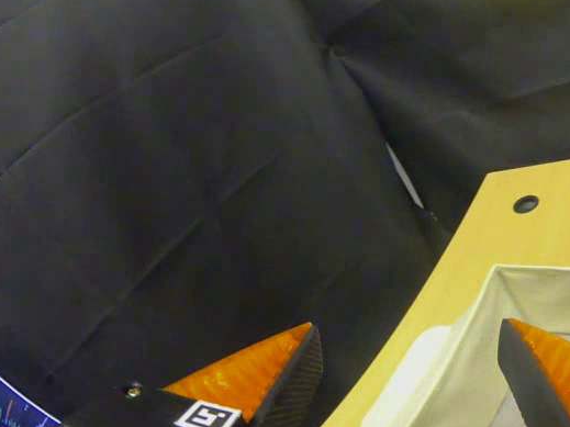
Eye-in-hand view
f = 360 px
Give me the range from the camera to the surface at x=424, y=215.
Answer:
1.094 m
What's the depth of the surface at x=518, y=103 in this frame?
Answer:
0.665 m
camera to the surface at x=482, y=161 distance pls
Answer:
0.856 m
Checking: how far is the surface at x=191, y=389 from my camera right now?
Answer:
0.102 m
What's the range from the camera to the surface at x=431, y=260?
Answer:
1.100 m
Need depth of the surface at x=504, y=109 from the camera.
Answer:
0.704 m
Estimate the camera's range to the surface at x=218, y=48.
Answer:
0.757 m
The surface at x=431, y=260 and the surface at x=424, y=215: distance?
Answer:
0.175 m
